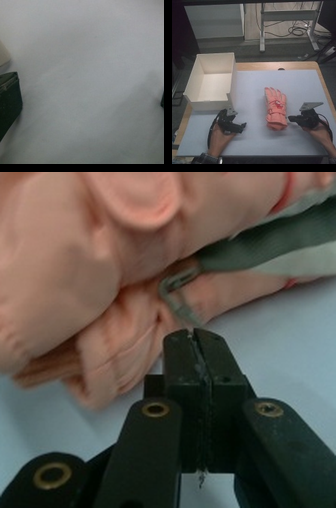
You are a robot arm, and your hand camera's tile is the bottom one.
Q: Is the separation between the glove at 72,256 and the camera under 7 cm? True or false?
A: false
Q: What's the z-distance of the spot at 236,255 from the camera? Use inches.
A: Roughly 5.7 in from the viewpoint.
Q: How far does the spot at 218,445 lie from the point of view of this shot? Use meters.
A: 0.076 m or so.
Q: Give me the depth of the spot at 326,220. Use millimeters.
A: It's roughly 153 mm from the lens.
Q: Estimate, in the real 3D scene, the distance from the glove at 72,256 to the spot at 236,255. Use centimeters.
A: Approximately 7.5 cm.
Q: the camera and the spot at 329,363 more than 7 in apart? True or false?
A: false
